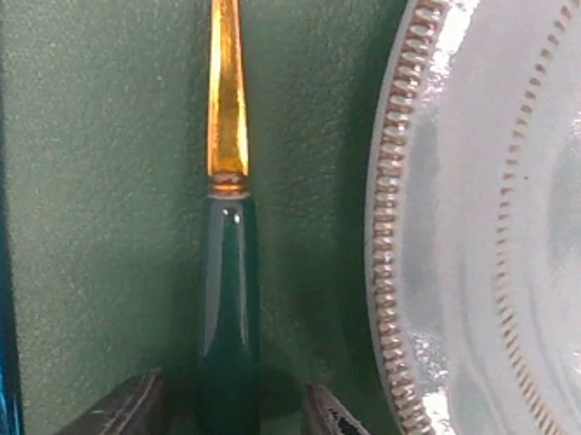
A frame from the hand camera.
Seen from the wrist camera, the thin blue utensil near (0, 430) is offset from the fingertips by 0.051m left.
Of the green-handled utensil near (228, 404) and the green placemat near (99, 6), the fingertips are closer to the green-handled utensil.
